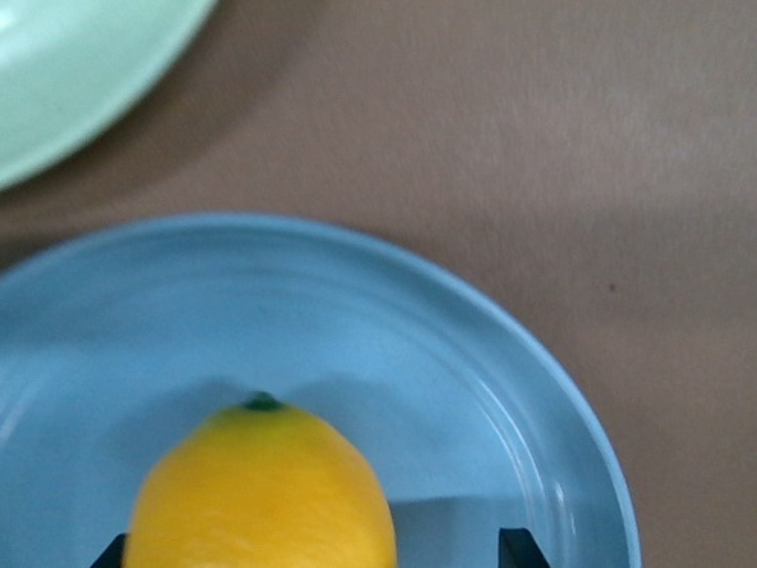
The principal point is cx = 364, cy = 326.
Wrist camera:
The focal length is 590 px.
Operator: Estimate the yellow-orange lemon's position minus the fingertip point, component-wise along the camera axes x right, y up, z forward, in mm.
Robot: (-9, 17, -53)
